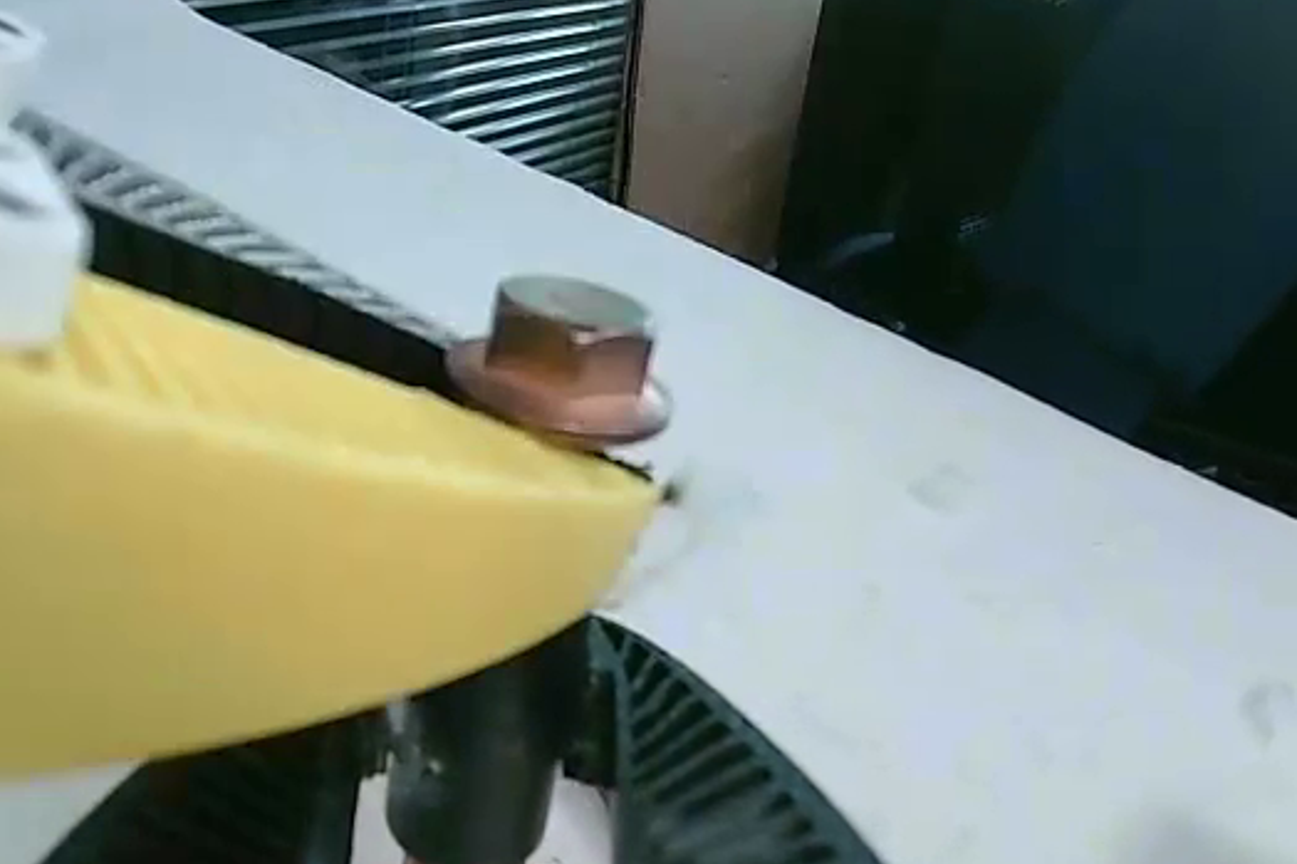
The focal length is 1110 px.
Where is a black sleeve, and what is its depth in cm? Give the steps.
Pixel: (481, 753)
Edge pixels: (392, 739), (565, 750)
Apparent span = √((565 − 392)² + (750 − 739)²) = 173 px
Physical span ≈ 1.9 cm
Distance from the camera = focal length × physical span ÷ apparent span = 1110 × 1.9 ÷ 173 = 12.2 cm
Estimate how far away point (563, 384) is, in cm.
10.0
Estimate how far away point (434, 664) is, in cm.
8.2
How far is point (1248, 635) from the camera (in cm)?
35.5
